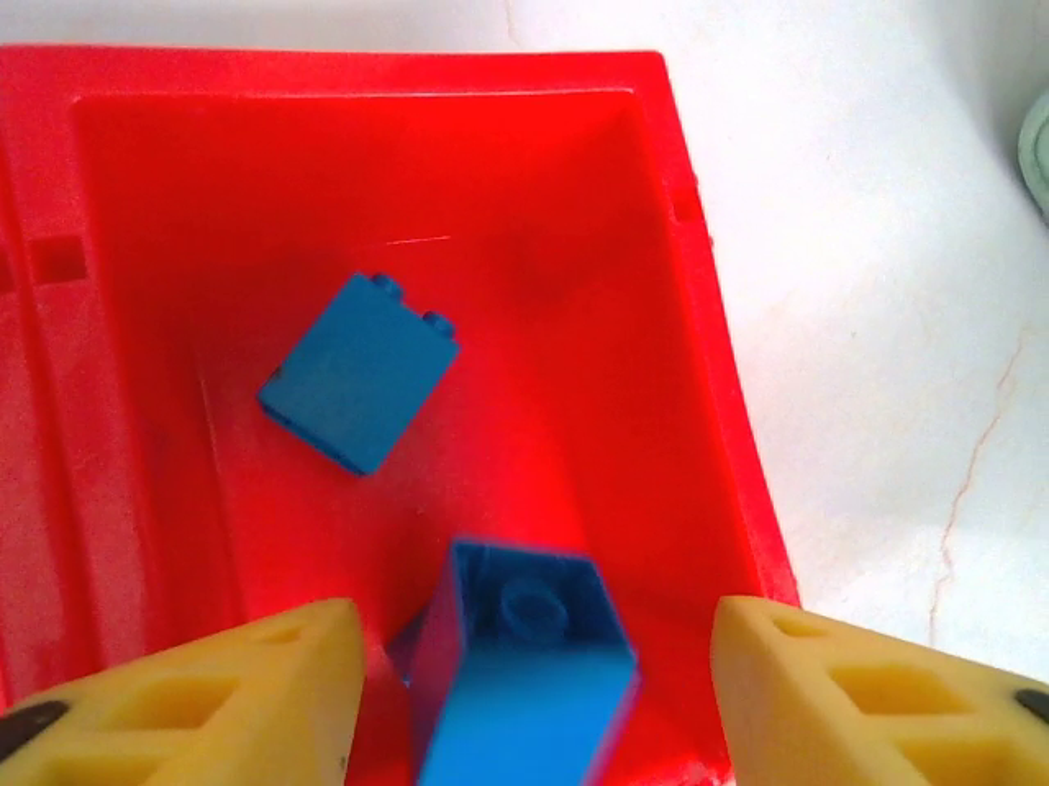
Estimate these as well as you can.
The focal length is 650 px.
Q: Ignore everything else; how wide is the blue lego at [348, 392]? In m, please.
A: 0.031
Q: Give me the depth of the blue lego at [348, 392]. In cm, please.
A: 14.9
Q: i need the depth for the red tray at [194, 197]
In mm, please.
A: 132
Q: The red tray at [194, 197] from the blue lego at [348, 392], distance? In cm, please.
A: 5.2
